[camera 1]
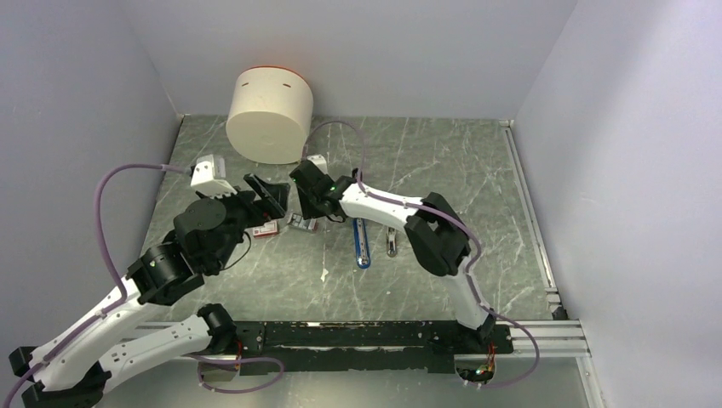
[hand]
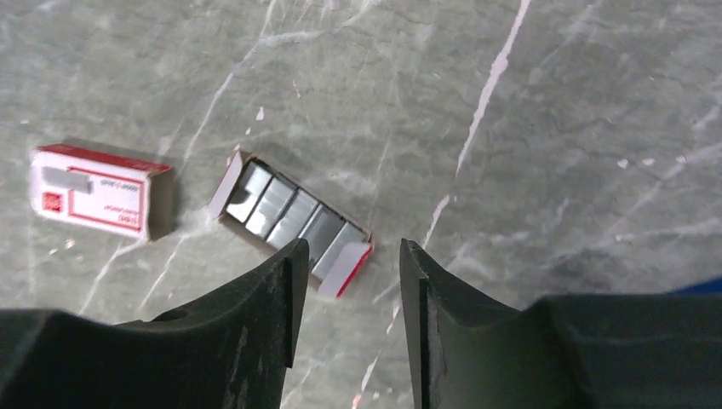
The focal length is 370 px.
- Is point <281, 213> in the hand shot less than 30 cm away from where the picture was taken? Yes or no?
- yes
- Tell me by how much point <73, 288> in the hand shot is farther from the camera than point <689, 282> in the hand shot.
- approximately 4.7 cm
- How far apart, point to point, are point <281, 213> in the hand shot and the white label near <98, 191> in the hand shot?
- approximately 9.6 cm
